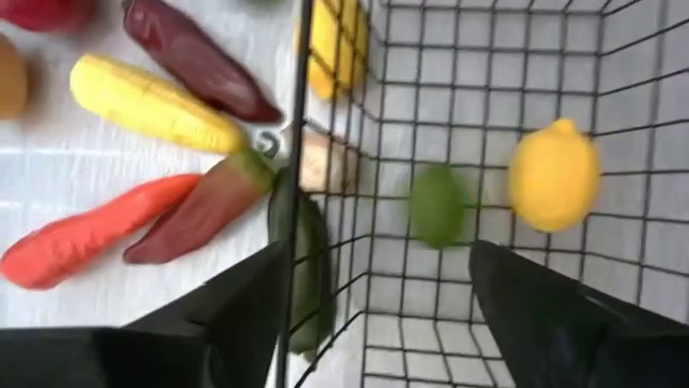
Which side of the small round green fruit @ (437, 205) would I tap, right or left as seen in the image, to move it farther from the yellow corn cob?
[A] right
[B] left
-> B
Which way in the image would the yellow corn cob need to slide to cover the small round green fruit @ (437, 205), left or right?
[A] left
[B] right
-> B
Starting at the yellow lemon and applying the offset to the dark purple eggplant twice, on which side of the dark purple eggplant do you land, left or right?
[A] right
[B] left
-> B
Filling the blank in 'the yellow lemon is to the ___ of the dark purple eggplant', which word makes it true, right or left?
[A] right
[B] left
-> A
